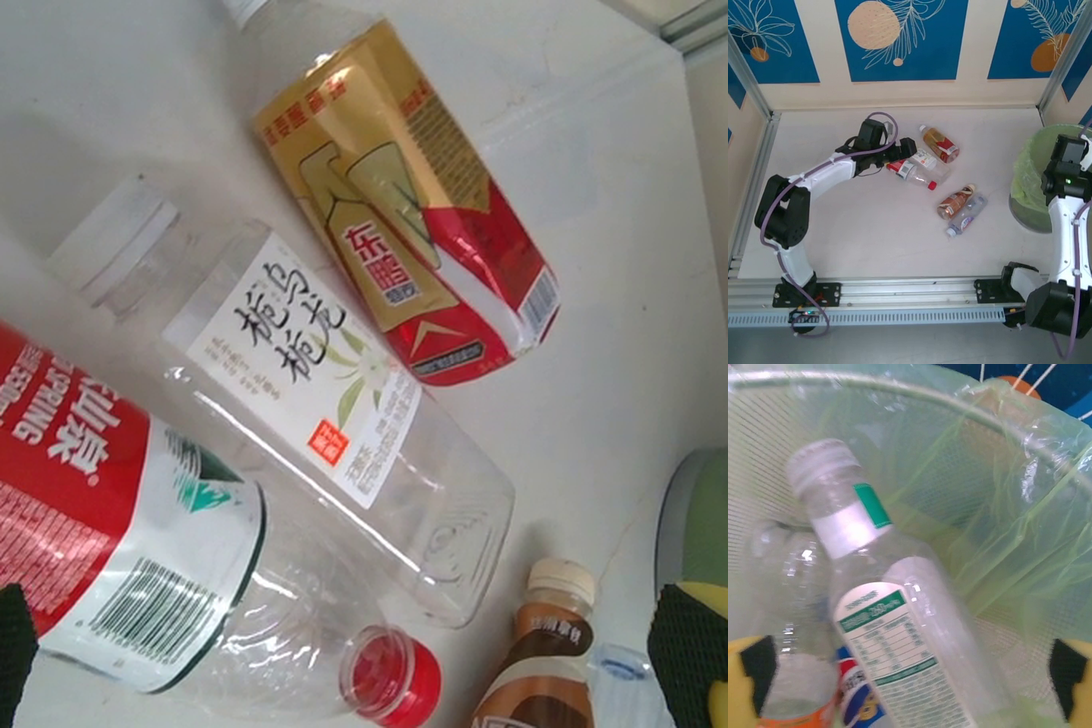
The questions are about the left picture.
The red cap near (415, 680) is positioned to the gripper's right.
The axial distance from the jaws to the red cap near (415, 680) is 0.080 meters.
